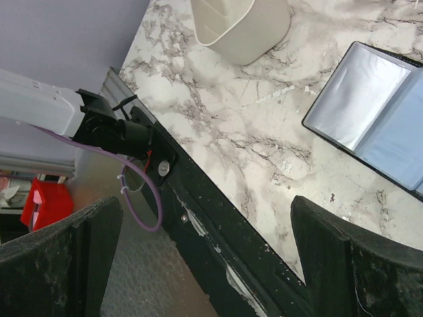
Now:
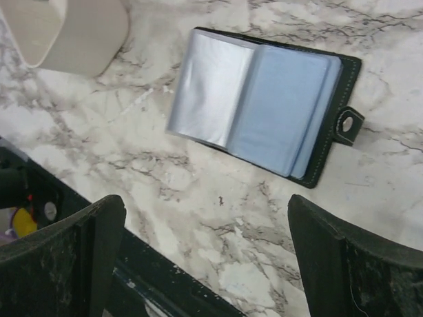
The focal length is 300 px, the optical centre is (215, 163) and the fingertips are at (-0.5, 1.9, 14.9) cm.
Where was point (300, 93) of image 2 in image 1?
out of view
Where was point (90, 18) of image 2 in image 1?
[263, 16]
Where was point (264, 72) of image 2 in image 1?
[417, 92]
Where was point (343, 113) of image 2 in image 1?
out of view
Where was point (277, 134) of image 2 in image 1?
[413, 149]
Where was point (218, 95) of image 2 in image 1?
[361, 103]
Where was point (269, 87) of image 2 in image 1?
[418, 107]
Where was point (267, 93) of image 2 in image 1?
[414, 111]
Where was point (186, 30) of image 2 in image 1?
[343, 42]
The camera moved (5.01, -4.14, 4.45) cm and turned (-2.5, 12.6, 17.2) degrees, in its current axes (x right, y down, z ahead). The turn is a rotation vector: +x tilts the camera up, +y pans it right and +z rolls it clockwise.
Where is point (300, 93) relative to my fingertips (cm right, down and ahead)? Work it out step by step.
Match in image 1: out of view, so can't triangulate
Estimated depth ~ 23.0 cm
Right of the camera = (x - centre x) * depth / focal length = (300 - 215) * 23.0 / 300 = 6.5 cm
Down from the camera = (y - centre y) * depth / focal length = (93 - 163) * 23.0 / 300 = -5.4 cm
From the fingertips = (right, down, depth) - fingertips = (6.5, -5.4, 23.0) - (-0.5, 1.9, 14.9) = (7.0, -7.3, 8.1) cm
Is that point where the fingertips would close? no
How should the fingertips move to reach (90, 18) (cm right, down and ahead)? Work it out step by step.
Match in image 1: (263, 16)
Lens distortion: small
With the camera's turn undone = (263, 16) rotated by (2.5, -12.6, -17.2) degrees = (149, 1)
Shift in x = 149 - 90 = 59 px
Pixels from centre = 149 - 215 = -66 px
Depth = (focal length * move right - pixels from centre * move ahead) / shift = (300 * 5.01 - (-66) * 4.45) / 59 = (1503 - (-293.7)) / 59 = 1796.7 / 59 = 30.5 cm
Right of the camera ~ -12.8 cm
Down from the camera ~ -14.9 cm
From the fingertips = (right, down, depth) - fingertips = (-12.8, -14.9, 30.5) - (-0.5, 1.9, 14.9) = (-12.3, -16.8, 15.6) cm
Is that point where the fingertips would close? no
